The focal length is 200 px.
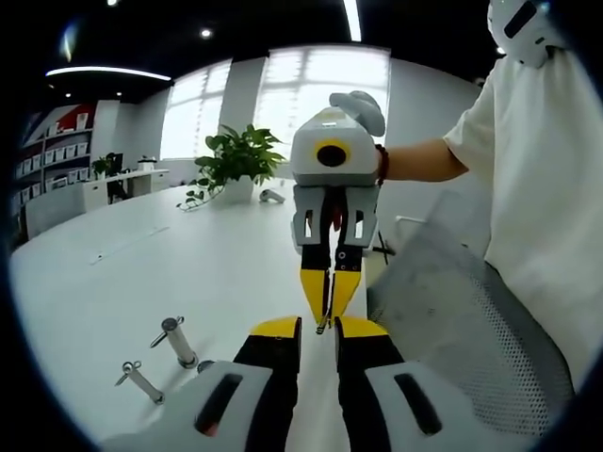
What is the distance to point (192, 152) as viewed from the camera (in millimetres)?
2854

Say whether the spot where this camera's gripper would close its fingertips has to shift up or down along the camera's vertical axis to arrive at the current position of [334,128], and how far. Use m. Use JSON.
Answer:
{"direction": "up", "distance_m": 0.133}

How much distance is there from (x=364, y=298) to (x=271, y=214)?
52.6 cm

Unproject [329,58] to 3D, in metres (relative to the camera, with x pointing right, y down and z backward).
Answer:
(0.193, -2.329, -1.967)

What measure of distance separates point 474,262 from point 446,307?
6.7 centimetres

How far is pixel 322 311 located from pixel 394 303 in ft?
0.61

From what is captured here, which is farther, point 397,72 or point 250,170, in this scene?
point 397,72

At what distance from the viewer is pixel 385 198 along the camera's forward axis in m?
2.39

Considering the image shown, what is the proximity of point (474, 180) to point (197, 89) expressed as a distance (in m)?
4.66

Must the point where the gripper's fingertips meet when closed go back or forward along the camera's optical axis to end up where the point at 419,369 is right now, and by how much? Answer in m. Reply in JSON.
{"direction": "back", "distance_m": 0.065}

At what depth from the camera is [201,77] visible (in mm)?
2420

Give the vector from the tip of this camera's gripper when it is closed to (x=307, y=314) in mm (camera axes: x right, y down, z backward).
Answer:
(-15, 70, -167)

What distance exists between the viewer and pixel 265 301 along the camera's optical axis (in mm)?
296

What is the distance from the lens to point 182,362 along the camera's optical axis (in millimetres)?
149

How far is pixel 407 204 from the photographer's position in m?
2.29

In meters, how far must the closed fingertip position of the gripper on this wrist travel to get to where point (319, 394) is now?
0.12

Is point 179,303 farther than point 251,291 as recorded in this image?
No

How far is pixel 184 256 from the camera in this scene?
369 millimetres

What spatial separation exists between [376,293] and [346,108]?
29.6 centimetres

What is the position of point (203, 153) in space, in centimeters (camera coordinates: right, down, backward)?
(-186.8, -129.3, -280.2)

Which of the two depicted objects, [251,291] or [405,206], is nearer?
[251,291]

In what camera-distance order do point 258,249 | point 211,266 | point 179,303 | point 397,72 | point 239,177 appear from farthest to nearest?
point 397,72, point 239,177, point 258,249, point 211,266, point 179,303

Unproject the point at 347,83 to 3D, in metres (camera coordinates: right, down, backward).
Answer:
(0.413, -1.890, -2.042)

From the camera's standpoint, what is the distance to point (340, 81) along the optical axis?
6.737ft

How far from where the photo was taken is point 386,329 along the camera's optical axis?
260 millimetres

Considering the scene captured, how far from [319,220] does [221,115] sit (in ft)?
10.65

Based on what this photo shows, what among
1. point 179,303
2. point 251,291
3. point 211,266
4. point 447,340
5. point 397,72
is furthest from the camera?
point 397,72
